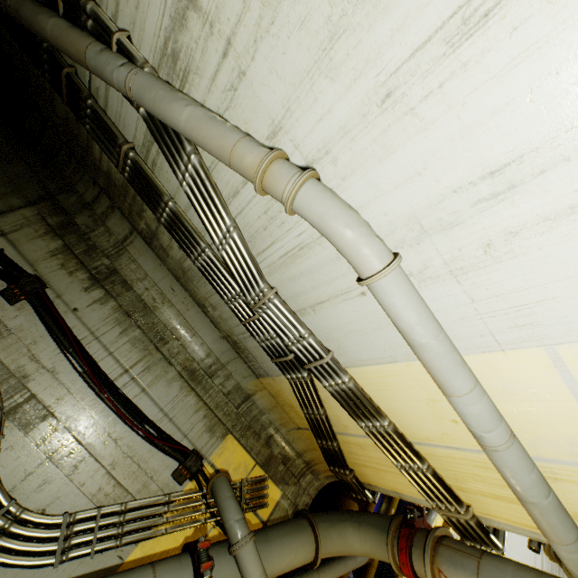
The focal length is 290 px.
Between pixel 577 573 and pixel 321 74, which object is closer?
pixel 321 74

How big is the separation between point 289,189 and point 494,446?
2241 millimetres

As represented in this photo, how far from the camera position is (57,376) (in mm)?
3408

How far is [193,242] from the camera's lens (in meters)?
3.13

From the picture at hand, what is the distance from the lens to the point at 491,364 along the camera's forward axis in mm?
1979

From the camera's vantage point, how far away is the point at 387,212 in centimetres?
181

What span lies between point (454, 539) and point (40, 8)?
6.58m

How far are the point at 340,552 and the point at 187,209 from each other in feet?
15.9

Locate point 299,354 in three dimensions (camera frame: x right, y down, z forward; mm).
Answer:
(111, 697, 3078)

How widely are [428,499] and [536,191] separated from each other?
3.34 m

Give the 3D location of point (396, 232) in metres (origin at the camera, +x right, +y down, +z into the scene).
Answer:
(0.69, -0.36, 1.85)

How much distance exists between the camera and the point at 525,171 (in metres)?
1.33

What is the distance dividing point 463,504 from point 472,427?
5.23 feet

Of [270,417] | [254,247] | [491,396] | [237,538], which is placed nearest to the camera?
[491,396]

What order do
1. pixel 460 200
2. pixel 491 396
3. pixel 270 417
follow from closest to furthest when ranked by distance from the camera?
pixel 460 200 < pixel 491 396 < pixel 270 417

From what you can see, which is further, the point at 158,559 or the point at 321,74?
the point at 158,559

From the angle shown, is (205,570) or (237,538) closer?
(205,570)

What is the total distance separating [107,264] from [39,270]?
0.74 m

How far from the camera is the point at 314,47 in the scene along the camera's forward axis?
154 cm

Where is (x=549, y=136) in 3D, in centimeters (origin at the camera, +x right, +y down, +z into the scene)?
(111, -65, 123)

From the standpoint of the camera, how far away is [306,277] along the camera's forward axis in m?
2.56

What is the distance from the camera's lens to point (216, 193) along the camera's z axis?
2.47 meters

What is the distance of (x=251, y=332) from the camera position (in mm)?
3477
